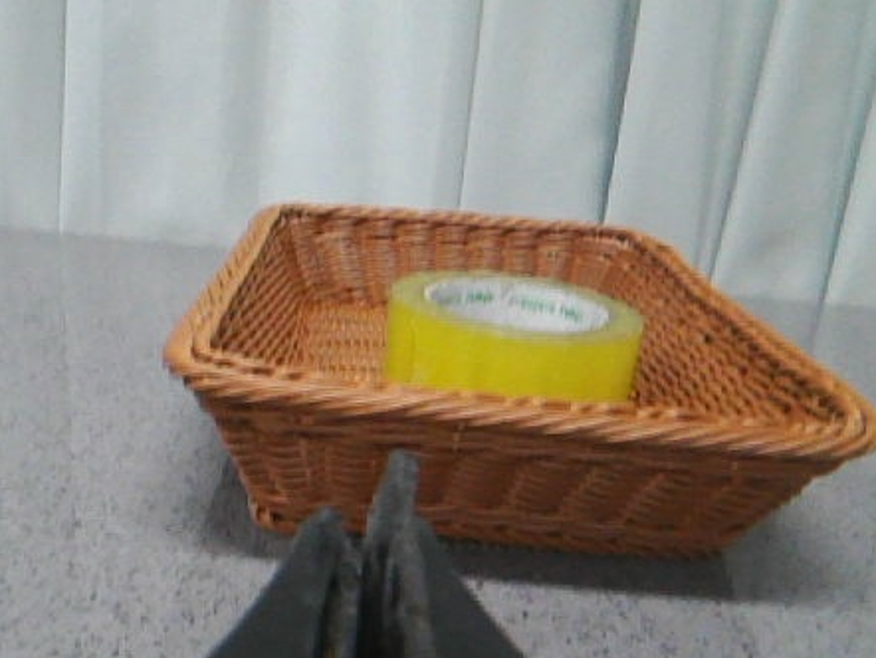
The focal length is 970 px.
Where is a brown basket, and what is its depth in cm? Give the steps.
Location: (532, 460)
Endpoints: (165, 360), (871, 404)
Apparent size = sqrt((871 - 165)^2 + (404 - 360)^2) = 707 px
Physical size: about 23.9 cm
Depth = focal length * physical size / apparent size = 970 * 23.9 / 707 = 32.8 cm
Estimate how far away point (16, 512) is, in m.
0.346
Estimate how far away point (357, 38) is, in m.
0.731
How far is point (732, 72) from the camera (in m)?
0.740
